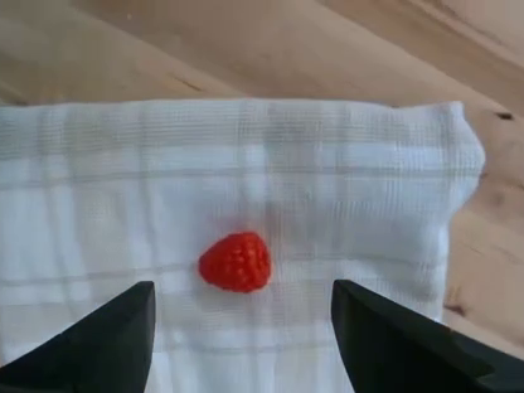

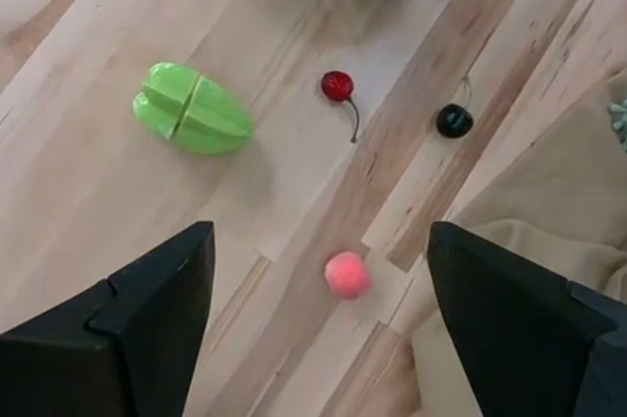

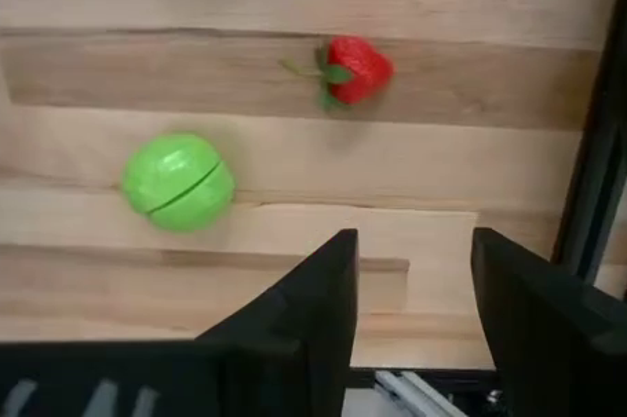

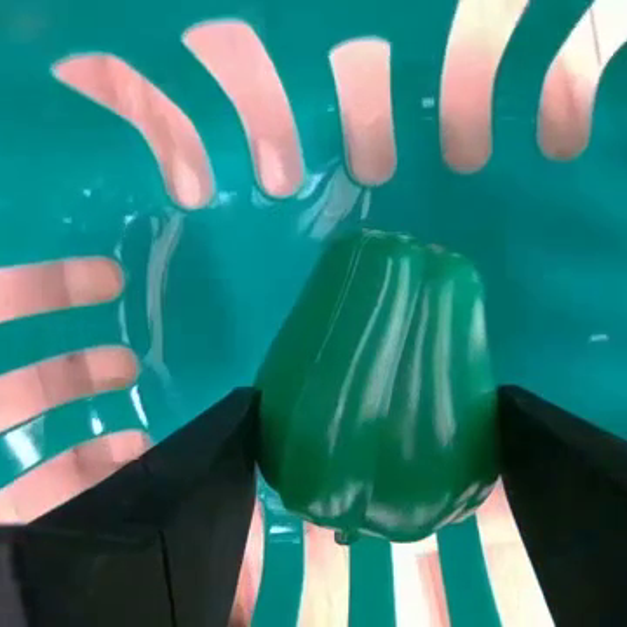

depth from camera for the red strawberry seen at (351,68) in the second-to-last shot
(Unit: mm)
199 mm
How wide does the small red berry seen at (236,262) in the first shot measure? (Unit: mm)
29 mm
